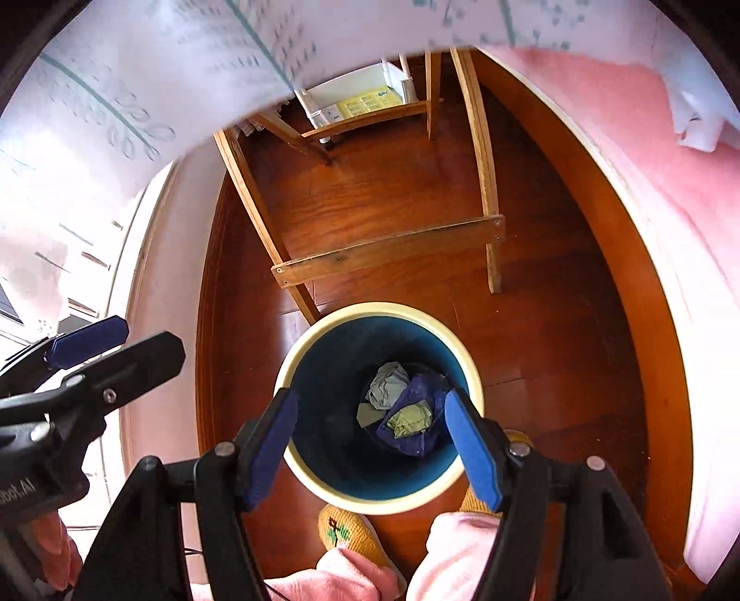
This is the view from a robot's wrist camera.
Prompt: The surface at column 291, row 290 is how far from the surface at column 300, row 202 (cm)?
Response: 36.5 cm

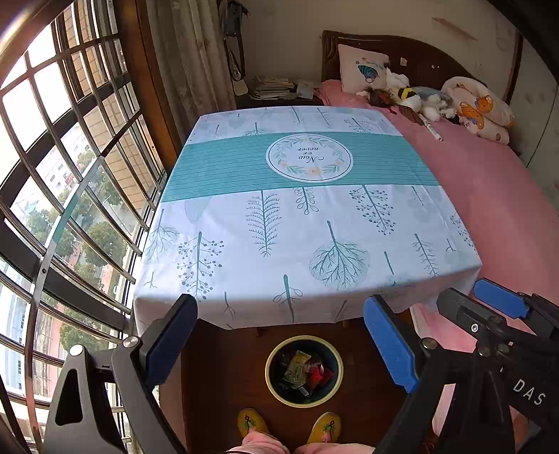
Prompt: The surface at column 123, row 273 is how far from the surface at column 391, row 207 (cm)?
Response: 79.1 cm

